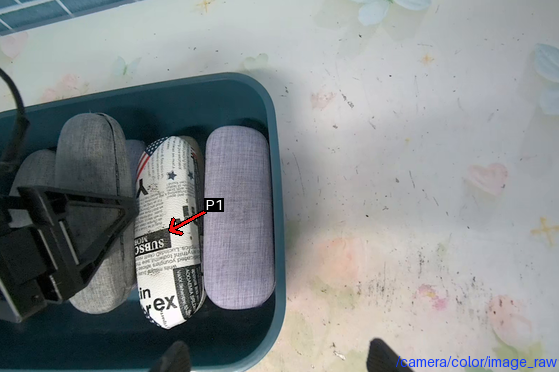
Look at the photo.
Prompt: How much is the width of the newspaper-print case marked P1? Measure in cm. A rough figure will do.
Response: Probably around 6 cm.

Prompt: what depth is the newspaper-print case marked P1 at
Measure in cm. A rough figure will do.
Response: Somewhere near 21 cm.

